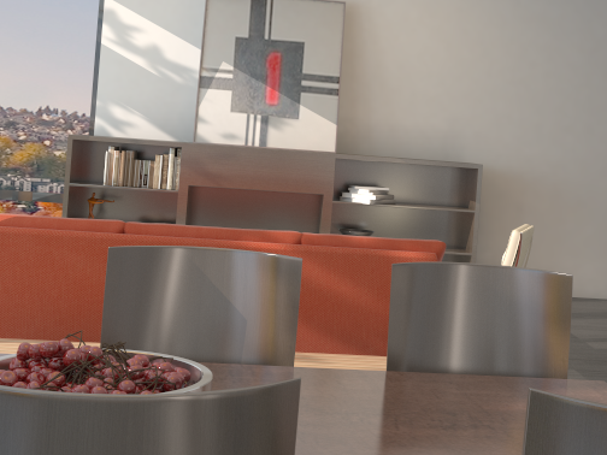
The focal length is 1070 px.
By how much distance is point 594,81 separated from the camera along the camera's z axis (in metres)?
9.53

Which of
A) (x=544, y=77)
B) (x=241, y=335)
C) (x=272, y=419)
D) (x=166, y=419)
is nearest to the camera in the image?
(x=166, y=419)

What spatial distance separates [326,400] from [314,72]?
7.08 metres

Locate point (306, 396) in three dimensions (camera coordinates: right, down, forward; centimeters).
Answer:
(1, 36, 236)

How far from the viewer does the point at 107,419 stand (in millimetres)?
1228

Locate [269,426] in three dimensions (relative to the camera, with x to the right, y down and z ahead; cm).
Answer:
(-4, 24, 133)

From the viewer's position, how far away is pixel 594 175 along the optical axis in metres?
9.61

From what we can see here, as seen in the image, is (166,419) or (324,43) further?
(324,43)

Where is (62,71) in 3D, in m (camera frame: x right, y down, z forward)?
(-2.08, -1.36, 9.45)

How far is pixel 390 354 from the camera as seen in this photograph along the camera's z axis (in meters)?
2.71

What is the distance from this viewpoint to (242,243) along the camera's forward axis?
4.69 metres

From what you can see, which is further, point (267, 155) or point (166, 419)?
point (267, 155)

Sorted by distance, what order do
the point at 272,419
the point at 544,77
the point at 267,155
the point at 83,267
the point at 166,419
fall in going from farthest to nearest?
the point at 544,77
the point at 267,155
the point at 83,267
the point at 272,419
the point at 166,419

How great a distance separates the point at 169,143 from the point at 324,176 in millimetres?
1284

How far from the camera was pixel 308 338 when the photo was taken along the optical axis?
480cm

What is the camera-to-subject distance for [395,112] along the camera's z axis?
9503 millimetres

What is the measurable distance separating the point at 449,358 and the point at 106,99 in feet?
23.2

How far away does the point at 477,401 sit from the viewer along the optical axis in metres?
2.39

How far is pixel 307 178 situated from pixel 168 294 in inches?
240

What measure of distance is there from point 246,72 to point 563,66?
2880mm

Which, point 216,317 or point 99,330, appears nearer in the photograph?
point 216,317

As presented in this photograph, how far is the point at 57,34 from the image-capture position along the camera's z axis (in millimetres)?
9422

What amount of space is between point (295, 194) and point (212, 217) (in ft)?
2.29
